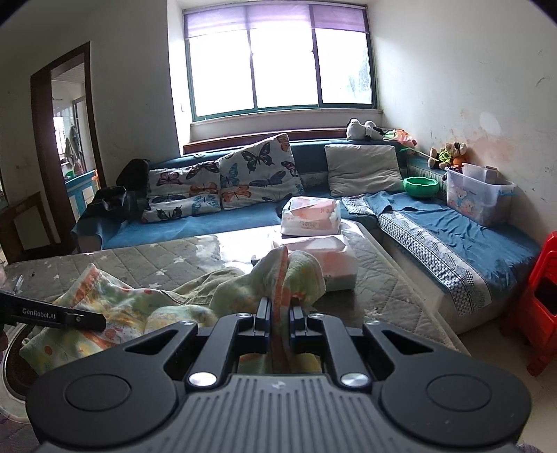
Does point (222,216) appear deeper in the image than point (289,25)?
no
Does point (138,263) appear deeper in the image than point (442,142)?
no
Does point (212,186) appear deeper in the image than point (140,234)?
yes
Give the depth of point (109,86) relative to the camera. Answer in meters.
approximately 1.58m
